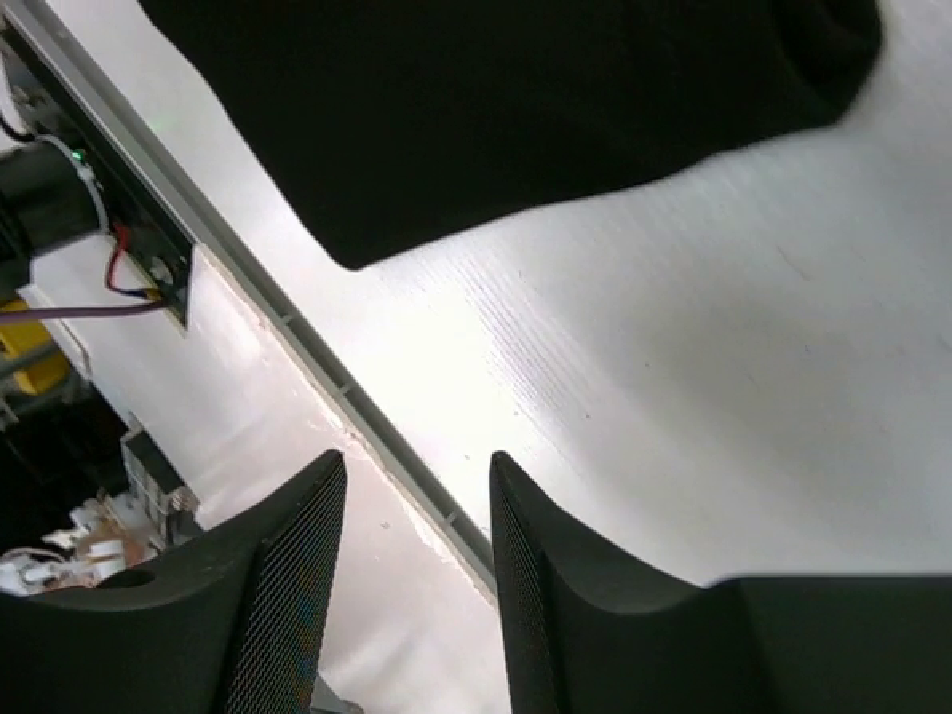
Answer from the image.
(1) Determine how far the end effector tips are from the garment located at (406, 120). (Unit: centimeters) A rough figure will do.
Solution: About 11 cm.
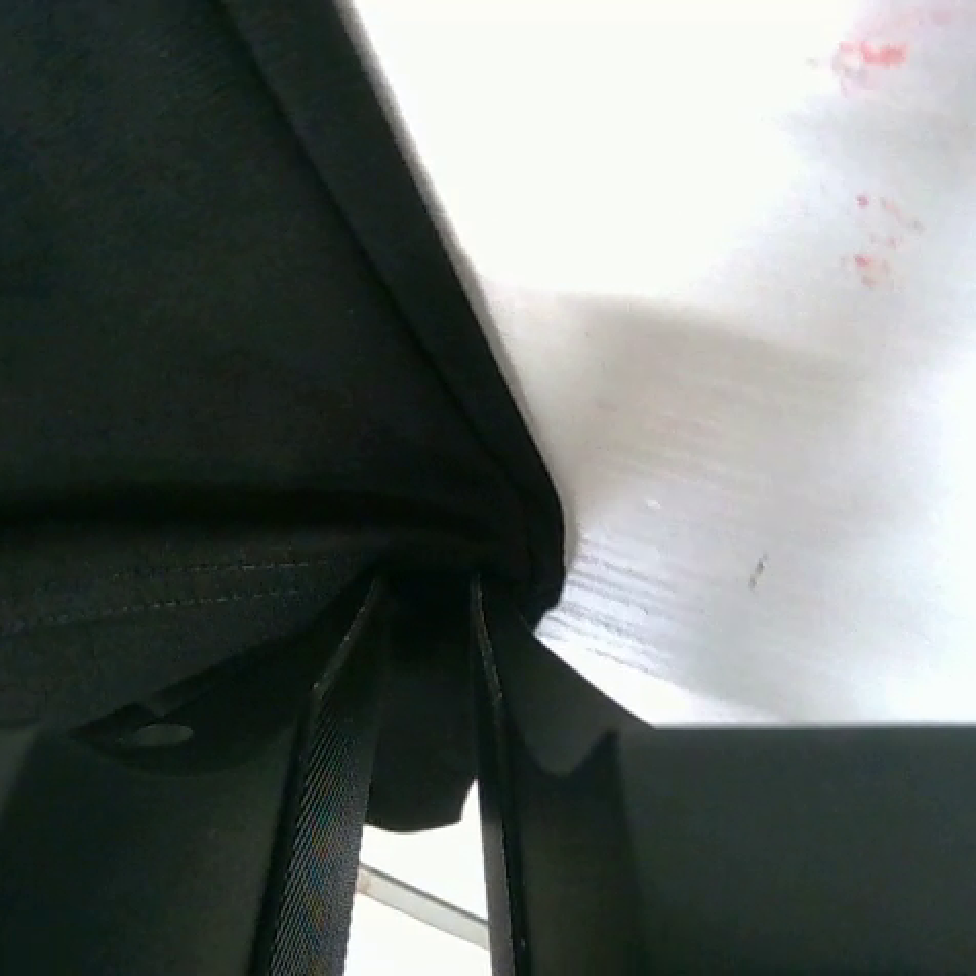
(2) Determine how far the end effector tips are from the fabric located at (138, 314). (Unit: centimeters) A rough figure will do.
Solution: About 7 cm.
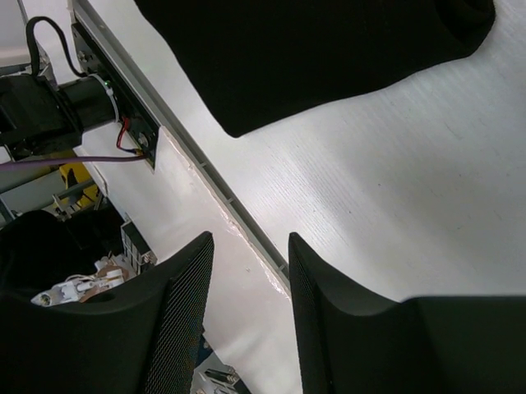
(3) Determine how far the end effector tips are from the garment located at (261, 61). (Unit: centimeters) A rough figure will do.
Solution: About 12 cm.
